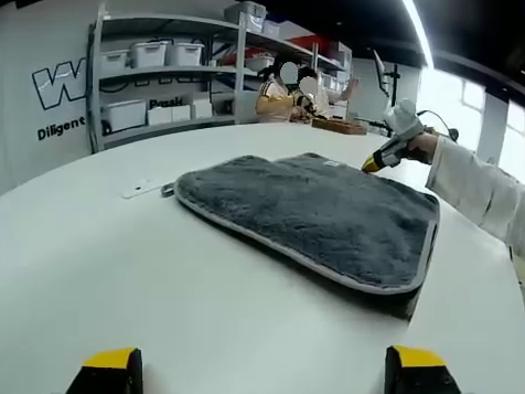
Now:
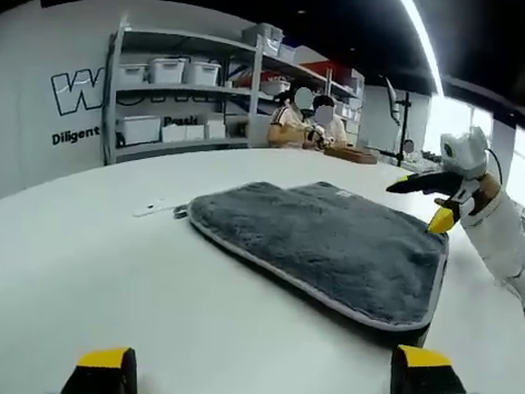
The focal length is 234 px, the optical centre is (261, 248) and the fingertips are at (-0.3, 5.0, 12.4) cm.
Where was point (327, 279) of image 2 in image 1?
[313, 244]
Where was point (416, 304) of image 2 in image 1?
[404, 267]
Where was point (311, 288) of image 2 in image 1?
[297, 254]
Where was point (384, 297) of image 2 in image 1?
[372, 260]
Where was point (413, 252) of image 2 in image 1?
[402, 218]
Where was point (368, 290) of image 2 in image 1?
[356, 254]
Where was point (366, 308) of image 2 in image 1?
[354, 272]
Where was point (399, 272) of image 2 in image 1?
[388, 236]
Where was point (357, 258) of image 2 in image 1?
[345, 223]
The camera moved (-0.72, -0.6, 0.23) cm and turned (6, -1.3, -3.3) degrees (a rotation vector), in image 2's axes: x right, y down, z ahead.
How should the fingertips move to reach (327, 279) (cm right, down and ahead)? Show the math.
In image 1: (313, 244)
Lens distortion: small
With the camera's turn undone = (313, 244) rotated by (-6, 1.3, 3.3) degrees = (318, 272)
Shift in x = 318 - 327 = -9 px, too small to triangulate
Estimated depth: about 19.5 cm
Right of the camera: about 5.7 cm
Down from the camera: about 2.7 cm
From the fingertips = (right, down, depth) - fingertips = (5.7, 2.7, 19.5) - (-0.3, 5.0, 12.4) = (6.0, -2.3, 7.1) cm
Between the fingers? no
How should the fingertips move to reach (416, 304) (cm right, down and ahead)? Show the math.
In image 1: (404, 267)
Lens distortion: too large to triangulate
Estimated depth: about 16.6 cm
Right of the camera: about 13.5 cm
Down from the camera: about 4.8 cm
From the fingertips = (right, down, depth) - fingertips = (13.5, 4.8, 16.6) - (-0.3, 5.0, 12.4) = (13.8, -0.2, 4.2) cm
Between the fingers? no
